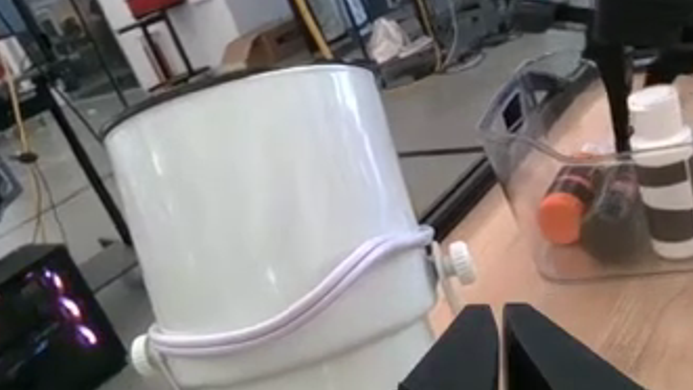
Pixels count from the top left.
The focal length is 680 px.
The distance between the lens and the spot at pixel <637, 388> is 7.2 cm.
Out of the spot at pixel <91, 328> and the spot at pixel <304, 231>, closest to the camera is the spot at pixel <304, 231>.
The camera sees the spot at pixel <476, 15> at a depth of 464.8 cm.
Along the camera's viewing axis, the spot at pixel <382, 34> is 472.9 cm out.
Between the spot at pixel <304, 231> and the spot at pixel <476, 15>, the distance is 469.6 cm.
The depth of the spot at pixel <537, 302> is 40.2 cm.
